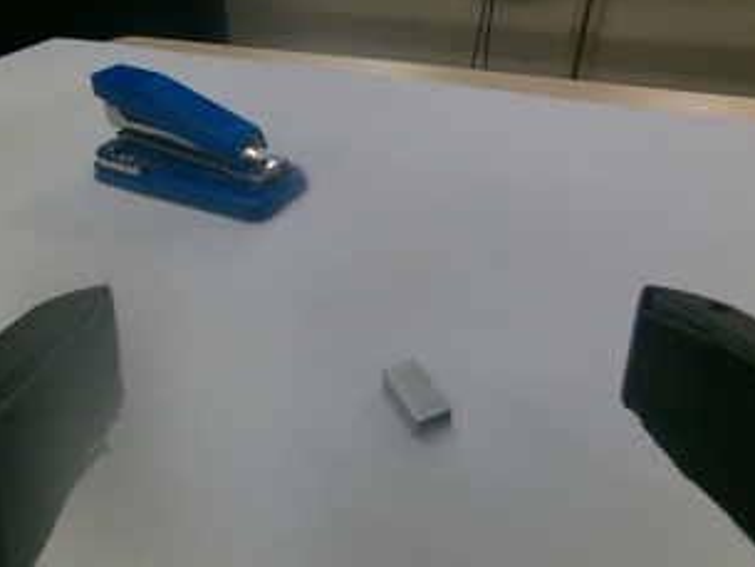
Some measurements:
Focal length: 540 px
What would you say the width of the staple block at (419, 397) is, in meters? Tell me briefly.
To grasp the staple block at (419, 397), the gripper must open about 0.015 m.

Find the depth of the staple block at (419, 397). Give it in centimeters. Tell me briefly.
The camera sees the staple block at (419, 397) at a depth of 17.7 cm.

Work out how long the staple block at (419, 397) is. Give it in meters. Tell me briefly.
In real life, the staple block at (419, 397) is about 0.024 m long.

